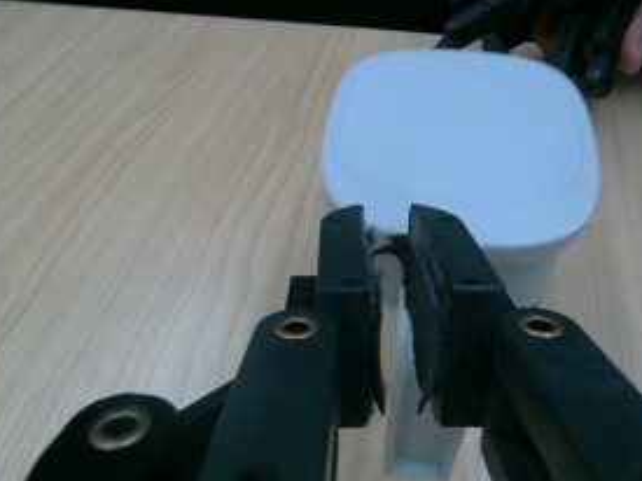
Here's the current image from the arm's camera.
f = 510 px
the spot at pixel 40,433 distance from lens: 20 cm.
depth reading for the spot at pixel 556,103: 15 cm.
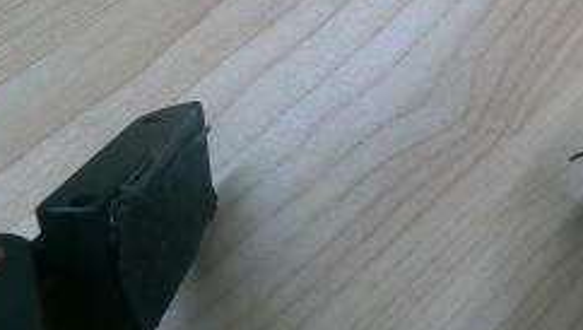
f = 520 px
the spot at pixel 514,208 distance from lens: 10 cm.
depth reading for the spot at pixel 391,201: 11 cm.
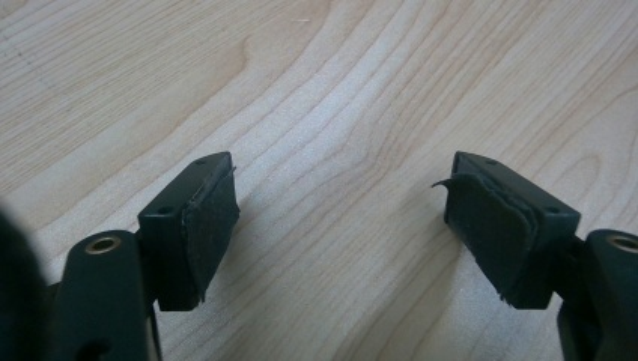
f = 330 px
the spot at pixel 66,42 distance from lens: 14 cm.
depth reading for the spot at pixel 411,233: 11 cm.
